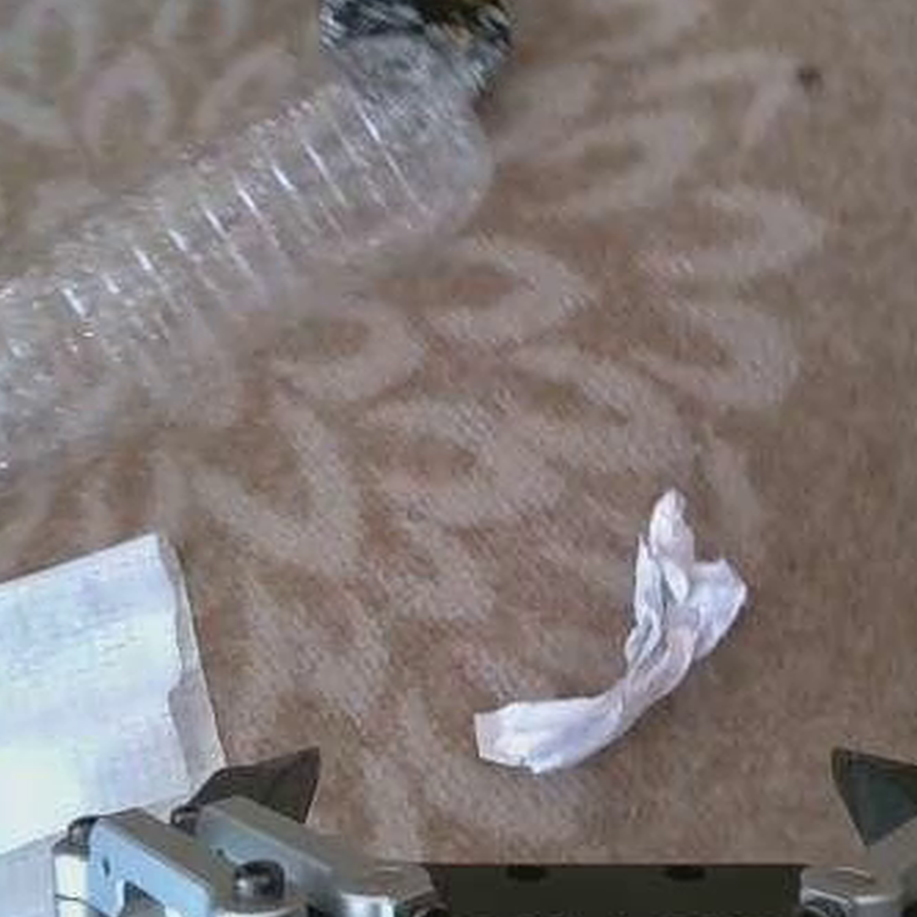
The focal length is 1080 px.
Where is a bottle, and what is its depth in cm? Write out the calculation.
Pixel: (48, 364)
Edges: (70, 228), (186, 406)
Size in pixels = sqrt((186 - 70)^2 + (406 - 228)^2) = 212 px
True size: about 6.3 cm
Distance from the camera = focal length * true size / size in pixels = 1080 * 6.3 / 212 = 32.1 cm
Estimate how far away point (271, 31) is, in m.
0.40
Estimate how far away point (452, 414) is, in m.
0.32
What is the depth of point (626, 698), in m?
0.27
